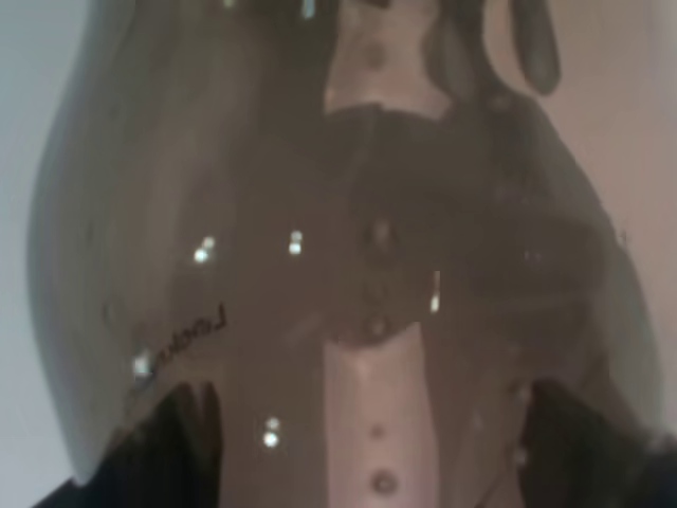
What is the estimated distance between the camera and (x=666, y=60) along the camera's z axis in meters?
0.226

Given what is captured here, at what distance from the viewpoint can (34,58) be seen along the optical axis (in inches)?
11.59

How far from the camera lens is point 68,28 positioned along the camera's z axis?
0.968ft

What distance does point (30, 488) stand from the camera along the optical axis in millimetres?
284

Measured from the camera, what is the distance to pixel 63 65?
295 millimetres

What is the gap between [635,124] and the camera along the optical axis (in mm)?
252
